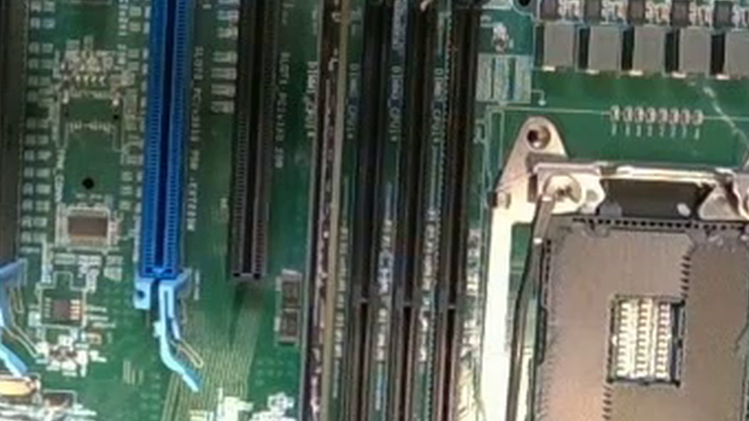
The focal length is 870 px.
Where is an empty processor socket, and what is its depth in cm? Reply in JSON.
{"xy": [646, 347], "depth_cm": 20.7}
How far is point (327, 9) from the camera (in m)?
0.20
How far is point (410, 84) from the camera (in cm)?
20.6
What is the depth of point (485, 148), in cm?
20.8
